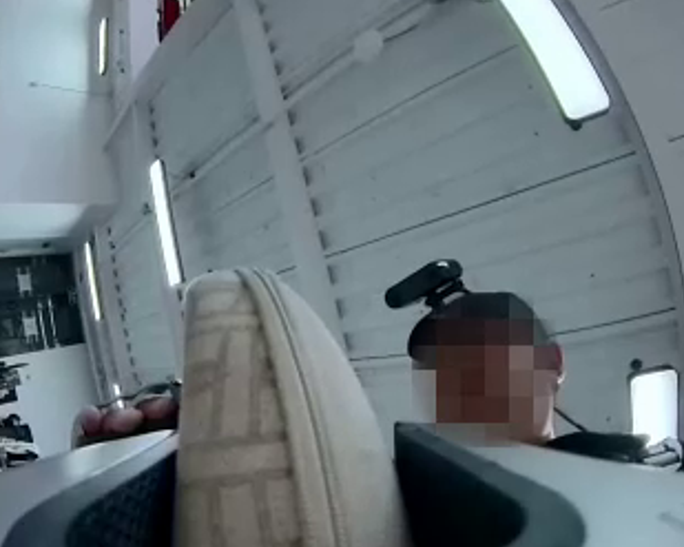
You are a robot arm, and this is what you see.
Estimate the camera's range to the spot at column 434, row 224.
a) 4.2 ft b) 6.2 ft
b
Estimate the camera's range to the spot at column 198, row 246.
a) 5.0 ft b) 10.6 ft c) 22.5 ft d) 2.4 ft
b
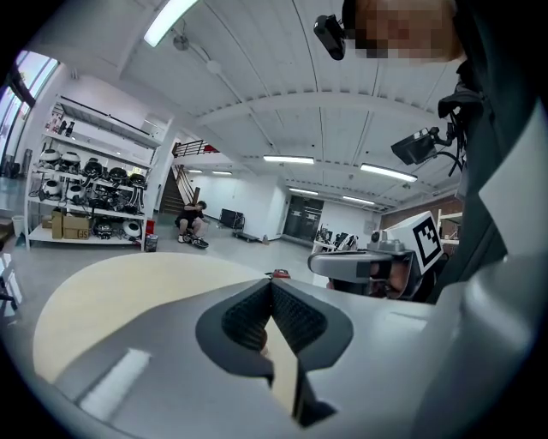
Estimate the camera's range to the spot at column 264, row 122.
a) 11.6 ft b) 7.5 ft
b
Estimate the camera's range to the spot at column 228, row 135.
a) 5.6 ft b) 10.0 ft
b
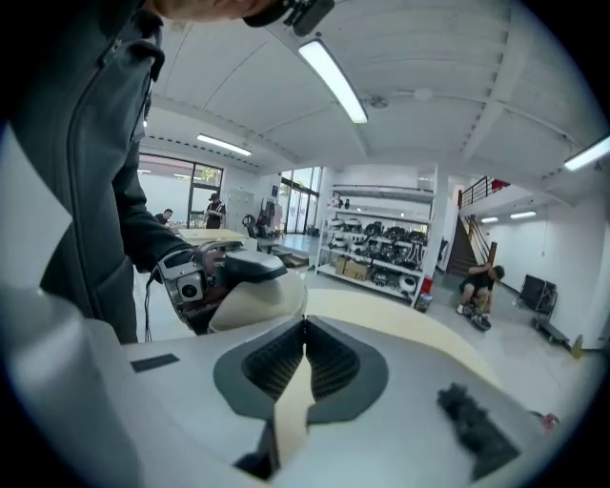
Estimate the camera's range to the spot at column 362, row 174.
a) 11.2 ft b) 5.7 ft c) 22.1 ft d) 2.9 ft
c
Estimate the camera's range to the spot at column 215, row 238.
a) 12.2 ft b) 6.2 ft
b
